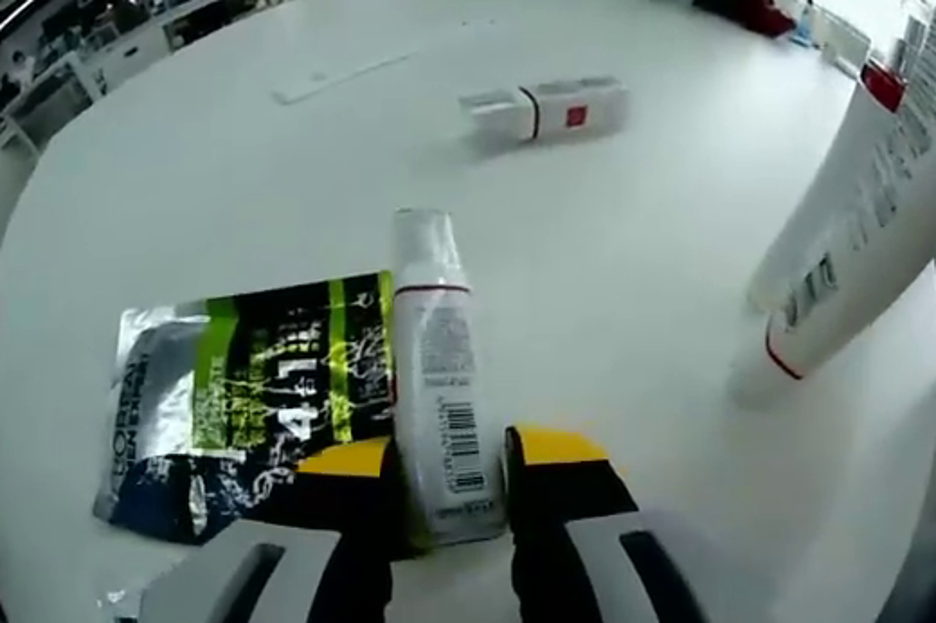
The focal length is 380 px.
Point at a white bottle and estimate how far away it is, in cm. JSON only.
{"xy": [450, 454], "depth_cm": 9.3}
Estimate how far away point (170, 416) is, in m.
0.124
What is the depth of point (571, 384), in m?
0.132
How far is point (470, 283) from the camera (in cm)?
16.5
